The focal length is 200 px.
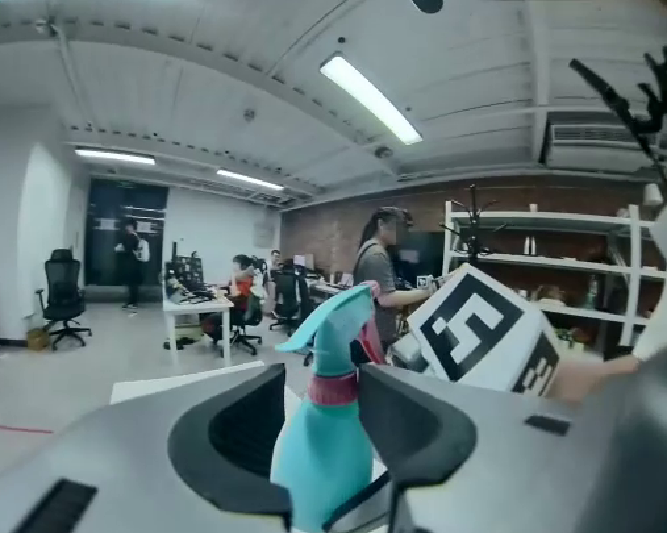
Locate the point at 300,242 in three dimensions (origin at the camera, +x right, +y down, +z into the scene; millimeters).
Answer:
(-823, -599, 4925)

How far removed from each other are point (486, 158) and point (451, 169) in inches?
22.16

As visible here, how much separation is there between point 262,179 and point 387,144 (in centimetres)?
218.8

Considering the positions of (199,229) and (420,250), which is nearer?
(420,250)

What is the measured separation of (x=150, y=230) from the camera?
3.500 meters

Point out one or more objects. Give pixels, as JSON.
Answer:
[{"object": "pink ribbed collar", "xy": [332, 390]}, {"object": "pink trigger", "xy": [370, 342]}]

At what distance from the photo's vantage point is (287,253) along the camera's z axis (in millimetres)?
5247

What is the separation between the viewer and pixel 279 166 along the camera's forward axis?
351.5 centimetres

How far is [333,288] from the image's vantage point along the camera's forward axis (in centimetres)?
342.4

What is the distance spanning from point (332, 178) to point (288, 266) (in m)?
2.142

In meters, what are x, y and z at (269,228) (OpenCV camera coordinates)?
(-1.777, -1.066, 5.283)

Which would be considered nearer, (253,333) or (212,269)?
(253,333)

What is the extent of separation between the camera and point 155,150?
2.190 metres

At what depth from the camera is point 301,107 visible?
1697 mm

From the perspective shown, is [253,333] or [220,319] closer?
[220,319]

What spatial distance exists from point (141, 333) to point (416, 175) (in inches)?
190.19

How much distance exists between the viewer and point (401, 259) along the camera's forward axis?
2876 mm

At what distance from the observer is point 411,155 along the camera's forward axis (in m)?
2.737
